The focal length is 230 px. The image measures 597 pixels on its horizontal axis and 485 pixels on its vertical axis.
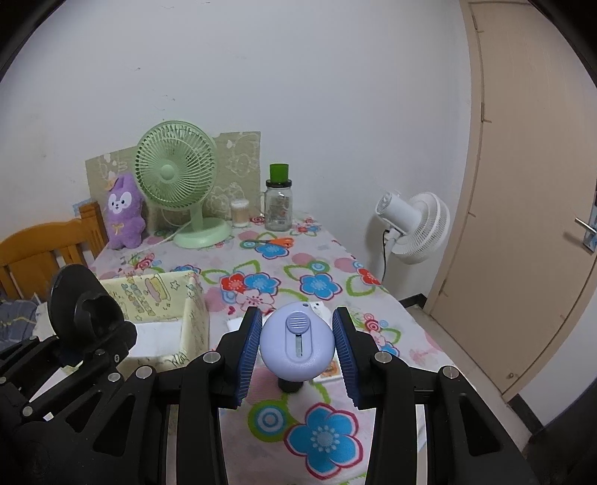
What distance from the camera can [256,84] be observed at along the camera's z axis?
1.775ft

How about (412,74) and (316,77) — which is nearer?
(316,77)

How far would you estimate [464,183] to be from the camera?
93.7cm

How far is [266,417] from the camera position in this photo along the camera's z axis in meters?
0.216

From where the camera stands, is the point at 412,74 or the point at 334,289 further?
the point at 412,74

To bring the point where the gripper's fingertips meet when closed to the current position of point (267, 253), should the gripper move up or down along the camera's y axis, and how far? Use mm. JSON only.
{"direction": "up", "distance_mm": 42}

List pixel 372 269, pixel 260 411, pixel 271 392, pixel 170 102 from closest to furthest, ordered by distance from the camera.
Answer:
1. pixel 260 411
2. pixel 271 392
3. pixel 170 102
4. pixel 372 269

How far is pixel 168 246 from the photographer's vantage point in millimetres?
563

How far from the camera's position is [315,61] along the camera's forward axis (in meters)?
0.541

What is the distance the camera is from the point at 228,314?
0.364 meters

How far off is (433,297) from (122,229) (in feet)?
5.294

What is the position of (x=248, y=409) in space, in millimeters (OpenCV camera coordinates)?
(-57, 182, 224)

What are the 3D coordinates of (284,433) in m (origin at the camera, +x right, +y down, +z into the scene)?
(-0.013, 0.198, 0.199)

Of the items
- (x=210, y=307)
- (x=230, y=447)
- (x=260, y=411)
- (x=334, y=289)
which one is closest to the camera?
(x=230, y=447)

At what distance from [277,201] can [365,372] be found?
578 millimetres

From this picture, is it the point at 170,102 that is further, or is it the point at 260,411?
the point at 170,102

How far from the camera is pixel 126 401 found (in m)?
0.048

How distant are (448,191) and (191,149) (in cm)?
118.2

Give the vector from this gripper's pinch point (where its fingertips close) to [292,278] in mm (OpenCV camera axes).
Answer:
(-9, 9, 330)

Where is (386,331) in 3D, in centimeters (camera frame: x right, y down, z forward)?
(14.5, 12.2, 33.7)

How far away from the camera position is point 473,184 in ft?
2.897

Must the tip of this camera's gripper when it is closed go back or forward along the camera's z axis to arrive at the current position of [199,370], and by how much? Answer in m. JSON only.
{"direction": "back", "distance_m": 0.061}

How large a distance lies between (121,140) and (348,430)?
2.805 ft

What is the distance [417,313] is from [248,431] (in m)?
1.462

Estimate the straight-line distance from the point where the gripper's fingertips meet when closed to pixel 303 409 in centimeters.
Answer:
17.5

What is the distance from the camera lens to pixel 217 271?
0.470 metres

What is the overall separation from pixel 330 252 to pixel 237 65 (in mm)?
614
